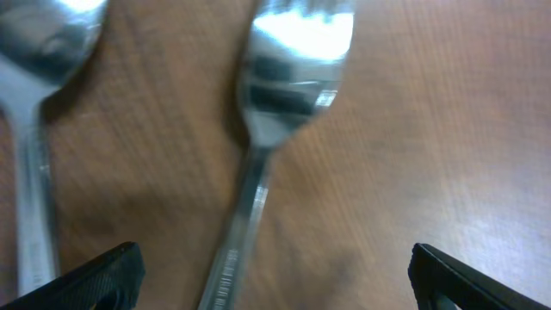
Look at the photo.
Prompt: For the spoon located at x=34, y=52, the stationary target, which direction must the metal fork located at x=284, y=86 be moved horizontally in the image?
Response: Left.

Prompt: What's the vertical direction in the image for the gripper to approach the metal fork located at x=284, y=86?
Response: Up.

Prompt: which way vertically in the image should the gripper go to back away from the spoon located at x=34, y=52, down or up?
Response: Down.

